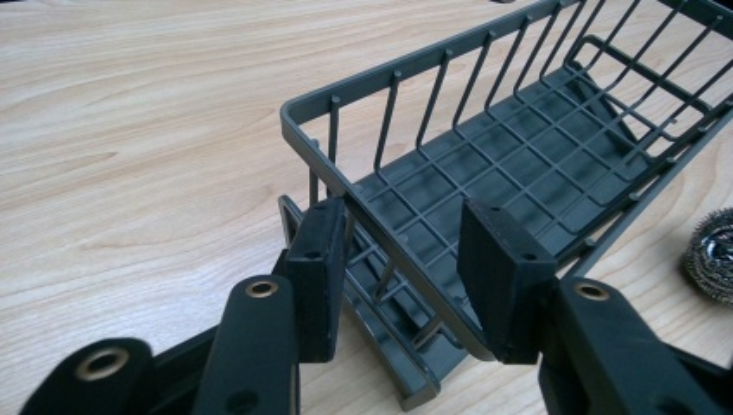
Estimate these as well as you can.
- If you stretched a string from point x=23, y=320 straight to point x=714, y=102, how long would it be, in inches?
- 19.8 inches
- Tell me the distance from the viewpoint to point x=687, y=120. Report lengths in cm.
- 30.6 centimetres
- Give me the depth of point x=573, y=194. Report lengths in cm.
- 21.2 centimetres
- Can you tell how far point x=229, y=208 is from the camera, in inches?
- 8.2 inches
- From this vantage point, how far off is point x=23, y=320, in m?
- 0.164 metres
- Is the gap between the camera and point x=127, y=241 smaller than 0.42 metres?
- yes
